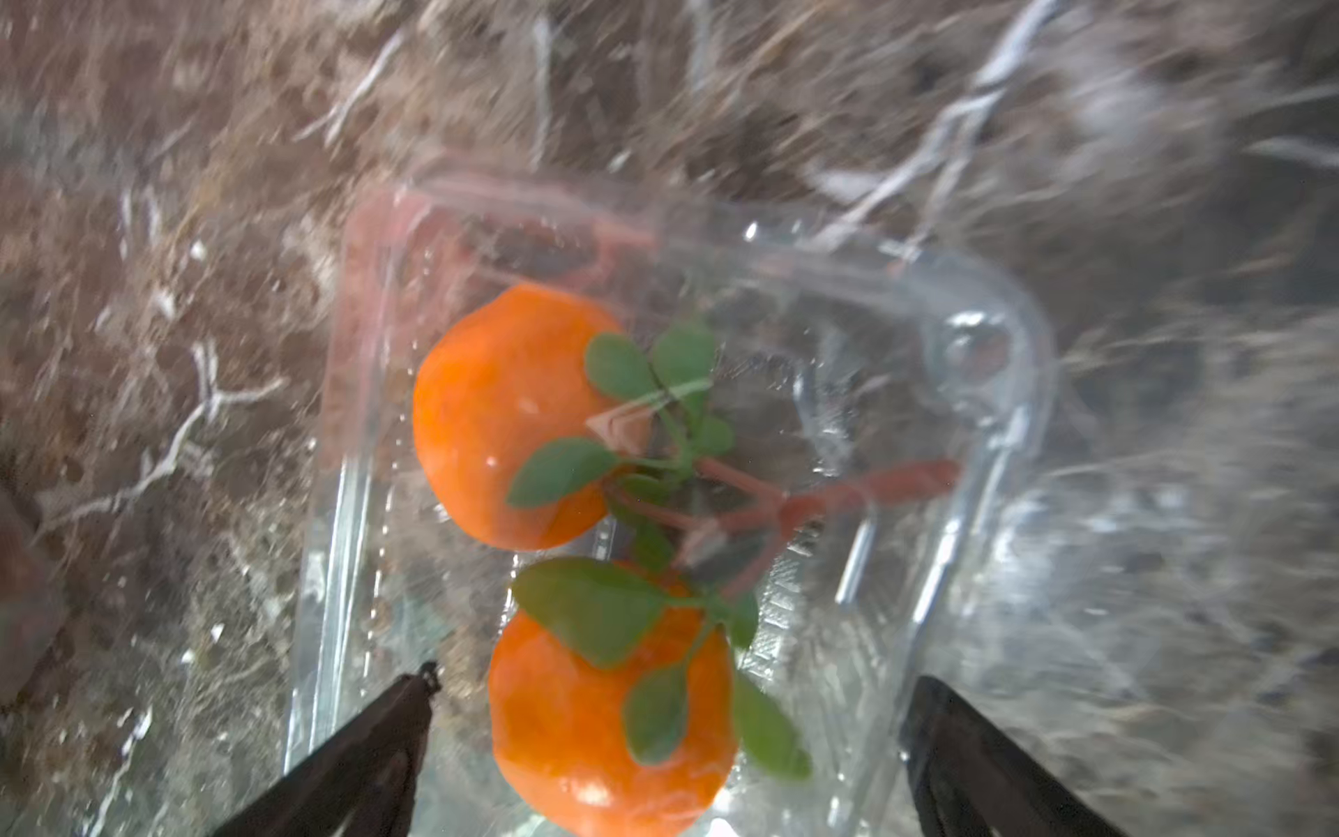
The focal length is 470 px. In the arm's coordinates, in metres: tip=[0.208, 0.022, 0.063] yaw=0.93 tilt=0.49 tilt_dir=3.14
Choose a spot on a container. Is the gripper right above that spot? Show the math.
Container: at (835, 406)
Where the gripper would land: (722, 584)
Gap right in the image ≈ 0.033 m
Gap up in the image ≈ 0.055 m
Image right, in the arm's axes = (cos(yaw), sin(yaw)) = (cos(0.93), sin(0.93)) = (0.598, 0.802)
Image up, in the arm's axes = (-sin(yaw), cos(yaw)) = (-0.802, 0.598)
Move = gap right × image right + gap up × image up = 0.033 × (0.598, 0.802) + 0.055 × (-0.802, 0.598) = (-0.024, 0.059) m
Target = tip + move = (0.208, 0.022) + (-0.024, 0.059) = (0.184, 0.081) m
Distance to move = √((-0.024)² + 0.059²) = 0.064 m
Lined up (within 0.02 m)? 0.064 ≥ 0.02, so no
